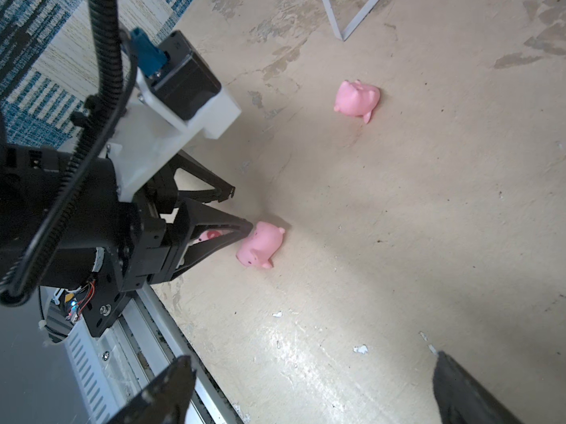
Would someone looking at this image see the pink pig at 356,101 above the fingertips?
Yes.
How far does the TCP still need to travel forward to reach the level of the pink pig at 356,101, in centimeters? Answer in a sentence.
The fingertips would come level with the pink pig at 356,101 after a forward move of 20.6 centimeters.
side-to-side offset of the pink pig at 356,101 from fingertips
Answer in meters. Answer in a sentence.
The TCP must translate sideways to align with the pink pig at 356,101, by 0.042 meters right.
